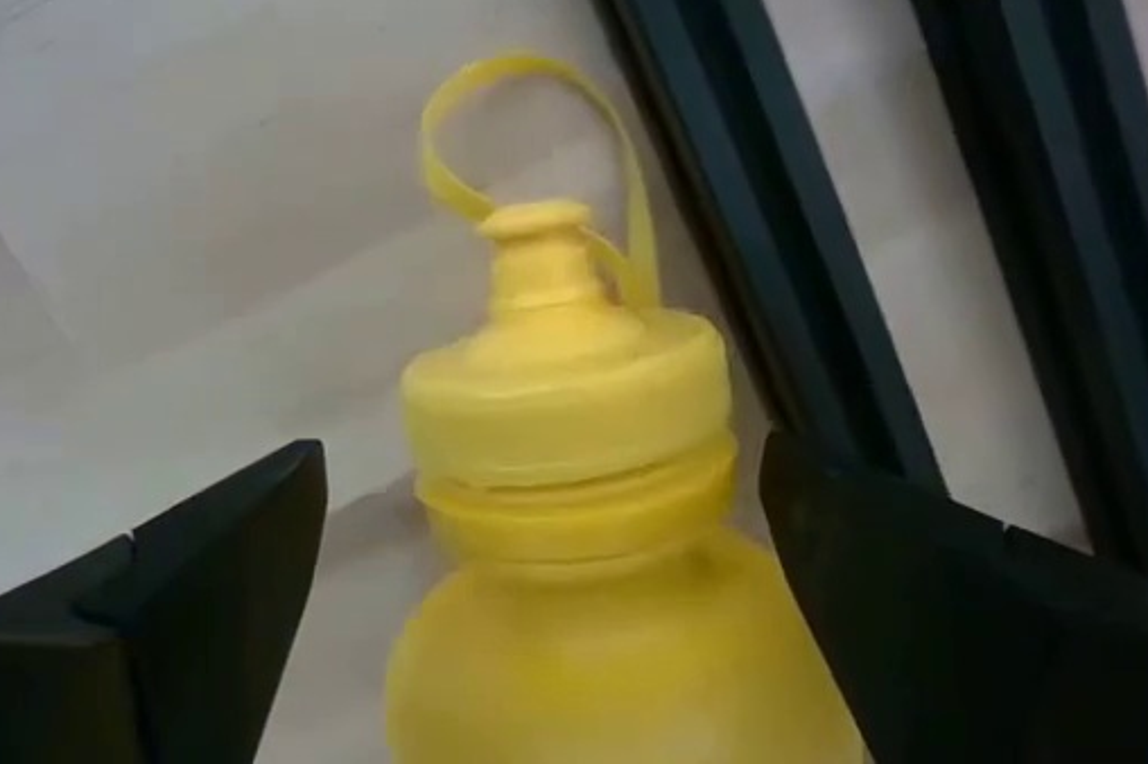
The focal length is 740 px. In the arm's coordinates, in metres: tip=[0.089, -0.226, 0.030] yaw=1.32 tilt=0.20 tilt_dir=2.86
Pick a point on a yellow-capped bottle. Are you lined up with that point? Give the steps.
Yellow-capped bottle: pixel (609, 647)
Where the gripper would land: (560, 475)
Gap right in the picture ≈ 0.006 m
Gap up in the picture ≈ -0.020 m
Picture right, in the arm's axes = (cos(yaw), sin(yaw)) = (cos(1.32), sin(1.32)) = (0.248, 0.969)
Picture up, in the arm's axes = (-sin(yaw), cos(yaw)) = (-0.969, 0.248)
Move = gap right * picture right + gap up * picture up = 0.006 * (0.248, 0.969) + (-0.020) * (-0.969, 0.248) = (0.021, 0.001) m
Goal = tip + move = (0.089, -0.226) + (0.021, 0.001) = (0.110, -0.225) m
Distance to move = sqrt(0.021^2 + 0.001^2) = 0.021 m
Lined up (within 0.02 m)? 0.021 >= 0.02, so no
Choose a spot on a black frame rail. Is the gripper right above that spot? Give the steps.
Black frame rail: pixel (1020, 7)
Where the gripper would land: (560, 475)
Gap right in the picture ≈ 0.077 m
Gap up in the picture ≈ 0.072 m
Picture right, in the arm's axes = (cos(yaw), sin(yaw)) = (cos(1.32), sin(1.32)) = (0.248, 0.969)
Picture up, in the arm's axes = (-sin(yaw), cos(yaw)) = (-0.969, 0.248)
Move = gap right * picture right + gap up * picture up = 0.077 * (0.248, 0.969) + 0.072 * (-0.969, 0.248) = (-0.051, 0.092) m
Goal = tip + move = (0.089, -0.226) + (-0.051, 0.092) = (0.038, -0.134) m
Distance to move = sqrt((-0.051)^2 + 0.092^2) = 0.105 m
Lined up (within 0.02 m)? 0.105 >= 0.02, so no
